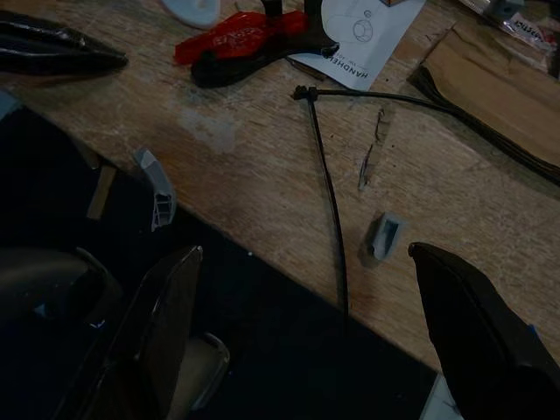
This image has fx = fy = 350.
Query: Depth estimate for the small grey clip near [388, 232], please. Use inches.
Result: About 5.8 inches.
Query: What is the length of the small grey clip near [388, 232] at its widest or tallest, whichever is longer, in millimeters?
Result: Around 19 millimeters long.
